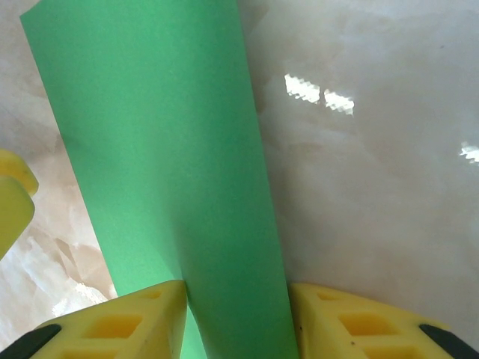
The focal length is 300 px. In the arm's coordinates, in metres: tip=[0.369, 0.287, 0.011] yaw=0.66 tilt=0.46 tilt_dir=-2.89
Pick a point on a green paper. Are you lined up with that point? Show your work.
Green paper: at (145, 78)
Where the gripper would land: (241, 293)
Error right in the picture ≈ -0.020 m
Error up in the picture ≈ 0.065 m
Picture right, in the arm's axes = (cos(yaw), sin(yaw)) = (cos(0.66), sin(0.66)) = (0.790, 0.613)
Picture up, in the arm's axes = (-sin(yaw), cos(yaw)) = (-0.613, 0.790)
Move = error right · picture right + error up · picture up = -0.020 · (0.790, 0.613) + 0.065 · (-0.613, 0.790) = (-0.056, 0.039) m
Target = tip + move = (0.369, 0.287) + (-0.056, 0.039) = (0.313, 0.326) m
Length of the move = √((-0.056)² + 0.039²) = 0.068 m
Lined up (within 0.02 m)? 0.068 ≥ 0.02, so no
